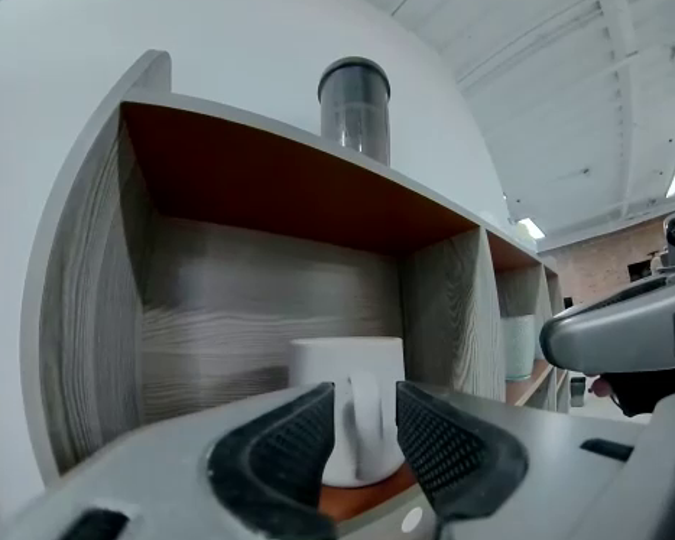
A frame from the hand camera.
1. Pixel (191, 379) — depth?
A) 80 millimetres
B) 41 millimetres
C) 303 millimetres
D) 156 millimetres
D) 156 millimetres
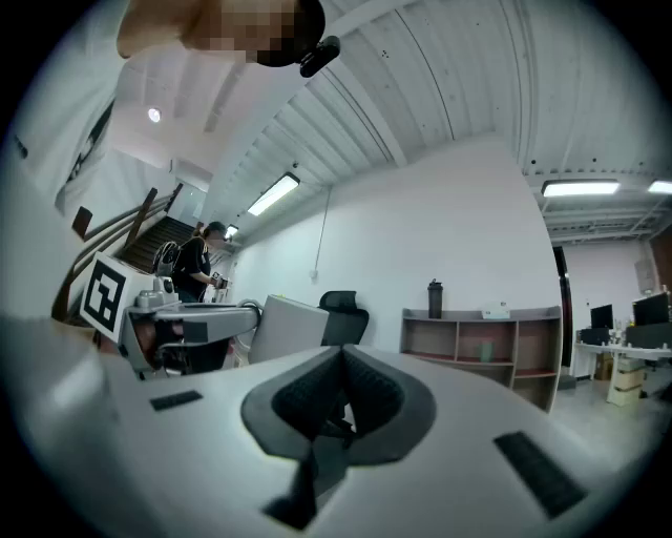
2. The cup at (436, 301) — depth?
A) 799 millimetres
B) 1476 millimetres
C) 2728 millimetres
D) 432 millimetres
A) 799 millimetres
